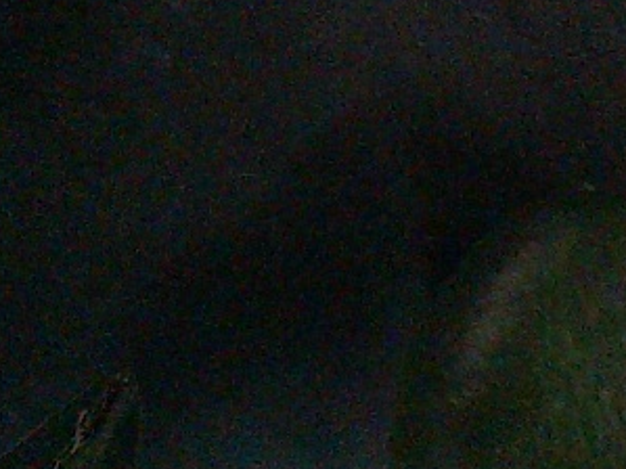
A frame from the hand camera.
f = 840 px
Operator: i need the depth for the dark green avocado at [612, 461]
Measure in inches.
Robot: 3.3 in
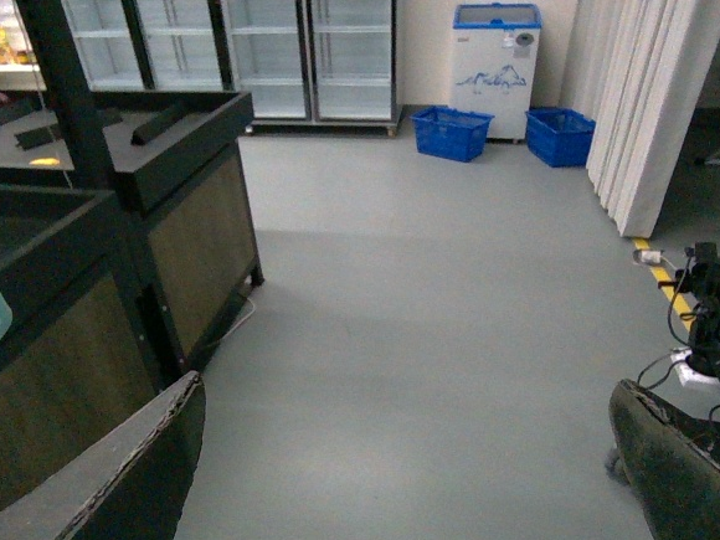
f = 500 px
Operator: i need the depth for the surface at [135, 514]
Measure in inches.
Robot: 2.9 in
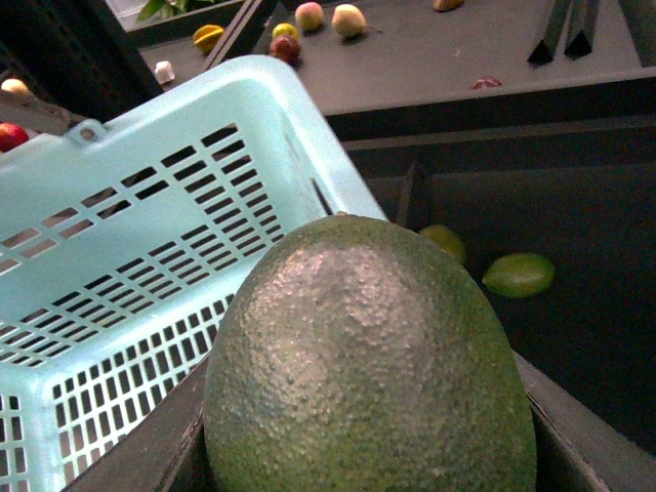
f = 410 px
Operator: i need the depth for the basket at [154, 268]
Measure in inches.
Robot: 13.5 in
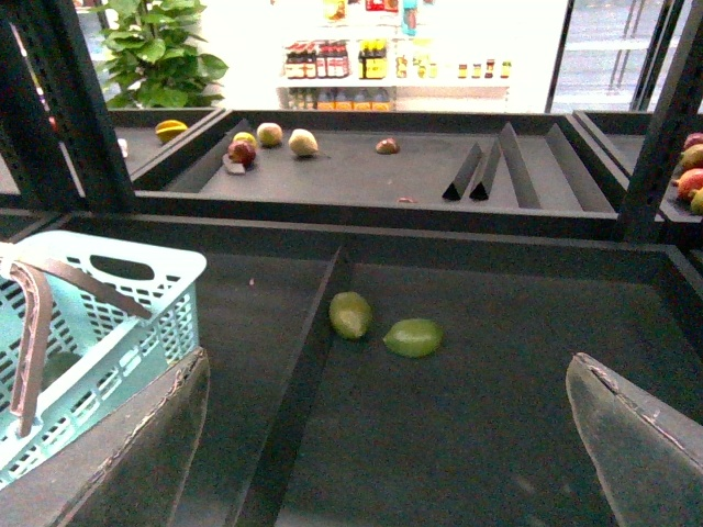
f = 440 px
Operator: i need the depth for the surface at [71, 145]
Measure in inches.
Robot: 33.8 in
